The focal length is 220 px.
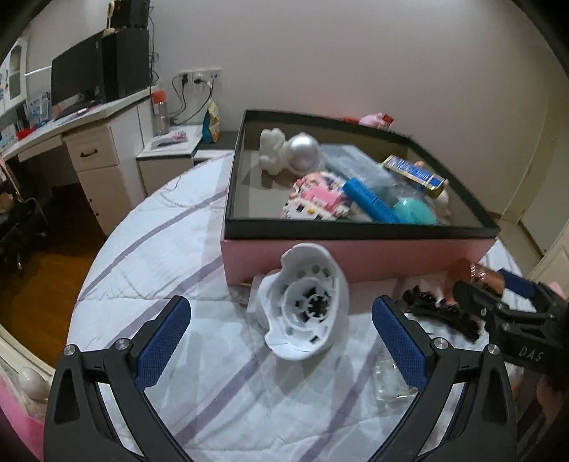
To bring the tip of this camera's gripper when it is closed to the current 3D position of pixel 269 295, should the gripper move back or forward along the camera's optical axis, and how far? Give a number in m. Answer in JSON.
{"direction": "back", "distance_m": 0.023}

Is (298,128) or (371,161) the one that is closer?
(371,161)

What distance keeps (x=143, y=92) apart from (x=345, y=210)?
1128mm

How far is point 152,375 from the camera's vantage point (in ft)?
0.199

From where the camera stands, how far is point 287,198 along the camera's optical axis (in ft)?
0.699

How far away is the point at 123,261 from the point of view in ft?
0.453

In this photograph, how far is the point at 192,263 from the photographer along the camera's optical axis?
5.82 inches

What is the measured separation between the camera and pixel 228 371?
0.100 m

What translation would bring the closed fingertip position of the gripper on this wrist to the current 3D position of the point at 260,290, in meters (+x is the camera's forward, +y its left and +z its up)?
(-0.021, 0.010, 0.006)

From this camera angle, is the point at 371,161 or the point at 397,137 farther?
the point at 397,137

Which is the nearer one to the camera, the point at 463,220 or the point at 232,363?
the point at 232,363

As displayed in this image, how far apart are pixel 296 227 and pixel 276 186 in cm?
12.4

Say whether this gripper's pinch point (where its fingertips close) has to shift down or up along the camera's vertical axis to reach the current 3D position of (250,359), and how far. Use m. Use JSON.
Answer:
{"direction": "down", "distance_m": 0.035}

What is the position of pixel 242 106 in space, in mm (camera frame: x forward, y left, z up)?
(1052, 201, 704)

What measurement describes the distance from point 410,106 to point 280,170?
139.8 centimetres

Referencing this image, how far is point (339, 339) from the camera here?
0.121m

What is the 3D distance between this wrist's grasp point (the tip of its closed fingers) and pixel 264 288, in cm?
2.3

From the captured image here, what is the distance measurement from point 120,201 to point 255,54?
0.988m

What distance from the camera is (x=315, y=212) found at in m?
0.154

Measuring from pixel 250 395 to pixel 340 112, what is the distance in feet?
4.392

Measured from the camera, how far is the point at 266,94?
1012 mm

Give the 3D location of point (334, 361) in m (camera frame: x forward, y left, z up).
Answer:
(0.111, -0.032, -0.076)

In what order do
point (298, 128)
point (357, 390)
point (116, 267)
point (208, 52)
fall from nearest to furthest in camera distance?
1. point (357, 390)
2. point (116, 267)
3. point (298, 128)
4. point (208, 52)

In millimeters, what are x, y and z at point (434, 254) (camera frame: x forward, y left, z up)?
(144, -125, -17)

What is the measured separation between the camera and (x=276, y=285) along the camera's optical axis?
4.31 inches

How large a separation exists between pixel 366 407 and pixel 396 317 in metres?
0.064

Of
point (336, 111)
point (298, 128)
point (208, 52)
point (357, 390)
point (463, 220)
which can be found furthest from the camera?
point (336, 111)
